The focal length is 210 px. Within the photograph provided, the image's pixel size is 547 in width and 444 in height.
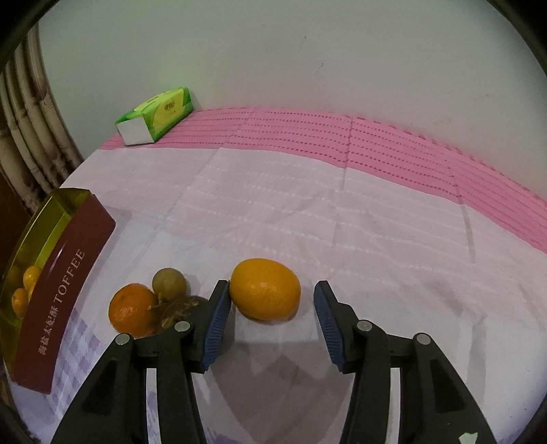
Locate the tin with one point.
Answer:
(58, 273)

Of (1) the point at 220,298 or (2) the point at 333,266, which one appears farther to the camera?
(2) the point at 333,266

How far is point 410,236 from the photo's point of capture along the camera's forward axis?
0.481 feet

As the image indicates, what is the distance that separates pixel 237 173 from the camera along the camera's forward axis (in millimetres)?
210

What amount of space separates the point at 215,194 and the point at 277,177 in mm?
62

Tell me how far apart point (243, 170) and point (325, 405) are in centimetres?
21.4

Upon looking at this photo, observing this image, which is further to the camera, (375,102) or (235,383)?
(375,102)

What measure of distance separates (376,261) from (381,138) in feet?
0.629

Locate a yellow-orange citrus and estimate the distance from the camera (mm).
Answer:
[265,294], 103 mm

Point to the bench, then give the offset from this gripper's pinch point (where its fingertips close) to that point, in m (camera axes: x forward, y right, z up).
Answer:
(308, 191), offset (0.055, 0.031, 0.073)

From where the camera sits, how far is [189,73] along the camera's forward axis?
299 mm

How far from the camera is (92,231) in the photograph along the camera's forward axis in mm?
154

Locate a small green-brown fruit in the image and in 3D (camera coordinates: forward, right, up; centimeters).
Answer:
[169, 283], at (12.0, -6.5, -3.3)

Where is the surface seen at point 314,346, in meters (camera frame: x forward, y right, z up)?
(0.109, 0.025, -0.067)

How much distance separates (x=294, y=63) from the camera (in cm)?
24.3

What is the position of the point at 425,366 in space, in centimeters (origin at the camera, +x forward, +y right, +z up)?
(4.6, 5.3, -4.6)

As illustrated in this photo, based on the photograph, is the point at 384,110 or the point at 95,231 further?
the point at 384,110

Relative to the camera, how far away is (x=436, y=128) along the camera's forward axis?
0.224 meters

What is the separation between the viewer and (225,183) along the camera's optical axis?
20.3cm

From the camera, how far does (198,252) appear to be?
0.510ft

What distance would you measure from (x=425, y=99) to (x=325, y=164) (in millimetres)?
209
